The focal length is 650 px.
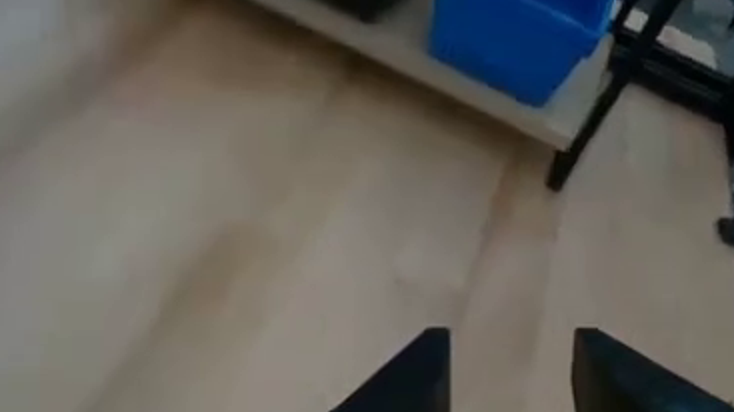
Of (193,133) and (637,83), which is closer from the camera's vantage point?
(193,133)

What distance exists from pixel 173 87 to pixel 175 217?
4.50 inches

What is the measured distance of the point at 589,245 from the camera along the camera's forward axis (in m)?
0.440

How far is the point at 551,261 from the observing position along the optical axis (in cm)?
41.8

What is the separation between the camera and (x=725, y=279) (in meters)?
0.452

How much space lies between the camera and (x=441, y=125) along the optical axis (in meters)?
0.492

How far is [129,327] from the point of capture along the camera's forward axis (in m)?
0.315

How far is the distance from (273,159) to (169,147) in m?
0.060

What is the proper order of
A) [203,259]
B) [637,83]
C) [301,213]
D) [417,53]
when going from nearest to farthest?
[203,259] → [301,213] → [417,53] → [637,83]

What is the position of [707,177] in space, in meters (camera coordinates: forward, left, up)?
(0.547, -0.305, 0.027)

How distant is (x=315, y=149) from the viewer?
43.7 cm

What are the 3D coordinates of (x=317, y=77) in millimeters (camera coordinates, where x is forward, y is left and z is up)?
(494, 35, 94)

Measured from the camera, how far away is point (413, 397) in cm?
7.6

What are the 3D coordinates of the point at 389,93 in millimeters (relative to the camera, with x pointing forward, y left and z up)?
(504, -18, 86)

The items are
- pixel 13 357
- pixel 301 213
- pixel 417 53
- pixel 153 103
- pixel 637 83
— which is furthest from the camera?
pixel 637 83

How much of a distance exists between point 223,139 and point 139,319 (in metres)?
0.140

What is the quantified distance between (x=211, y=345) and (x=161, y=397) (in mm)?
34

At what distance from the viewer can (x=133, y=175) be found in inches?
15.08

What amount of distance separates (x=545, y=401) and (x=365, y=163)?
194mm

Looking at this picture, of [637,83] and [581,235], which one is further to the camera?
[637,83]

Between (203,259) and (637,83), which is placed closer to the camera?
(203,259)

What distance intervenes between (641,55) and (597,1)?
0.118m

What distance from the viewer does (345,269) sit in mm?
371
